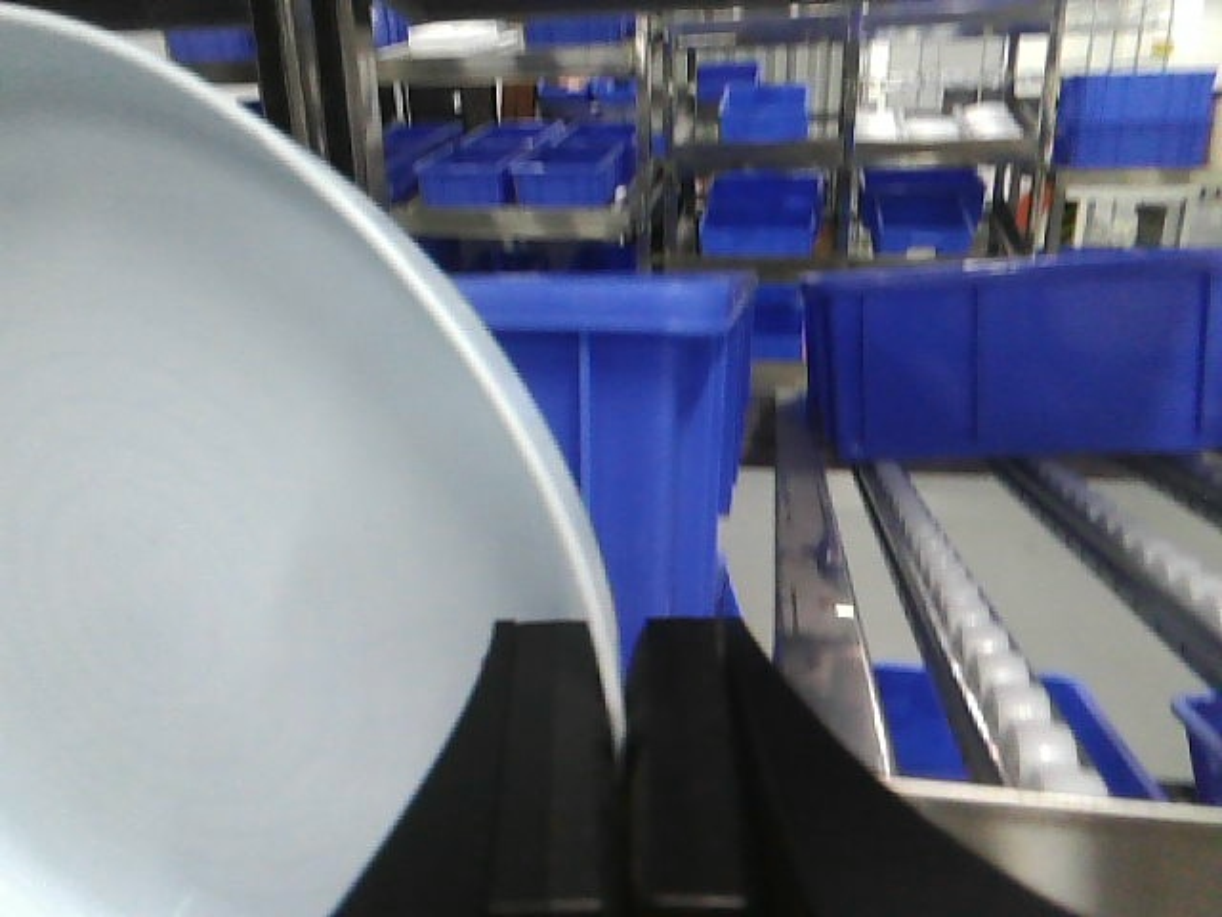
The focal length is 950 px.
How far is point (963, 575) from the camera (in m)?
0.565
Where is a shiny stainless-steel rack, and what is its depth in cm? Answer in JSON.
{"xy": [1152, 854], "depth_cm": 28.4}
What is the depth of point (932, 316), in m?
0.851
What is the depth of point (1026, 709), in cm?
40.0
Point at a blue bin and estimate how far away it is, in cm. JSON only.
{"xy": [1083, 352], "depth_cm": 83.6}
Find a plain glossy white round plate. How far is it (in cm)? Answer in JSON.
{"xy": [287, 486], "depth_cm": 15.3}
